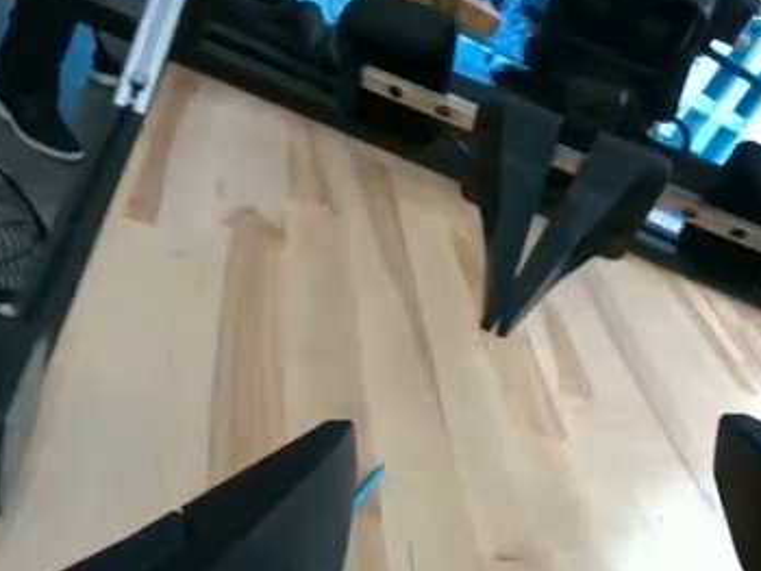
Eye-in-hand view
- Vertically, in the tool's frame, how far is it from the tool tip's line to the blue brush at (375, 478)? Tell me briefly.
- Looks like 11.9 centimetres down.
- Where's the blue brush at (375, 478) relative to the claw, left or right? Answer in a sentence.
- I'd say left.
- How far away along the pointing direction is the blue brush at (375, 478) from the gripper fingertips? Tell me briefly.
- Around 18.4 centimetres to go.
